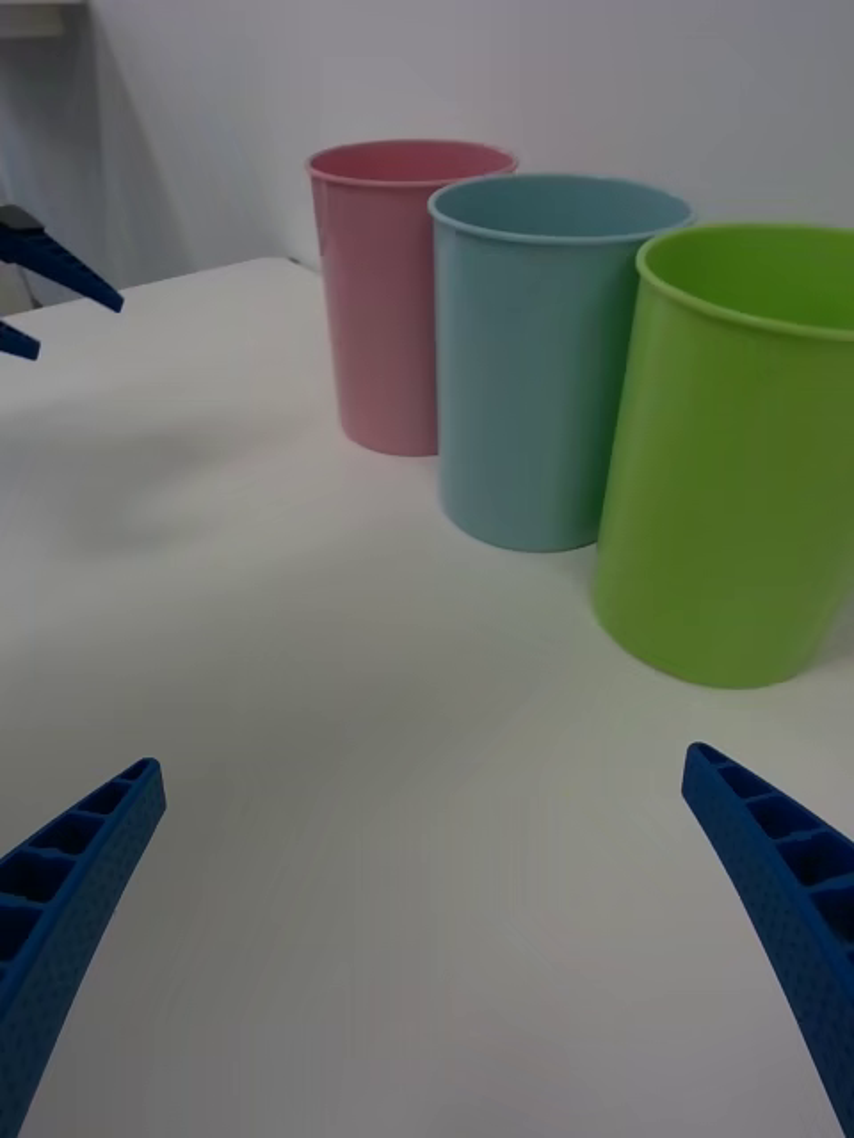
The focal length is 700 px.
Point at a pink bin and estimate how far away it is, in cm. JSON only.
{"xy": [390, 304], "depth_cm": 52.8}
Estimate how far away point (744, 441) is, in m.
0.320
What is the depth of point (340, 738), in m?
0.394
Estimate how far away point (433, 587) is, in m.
0.491
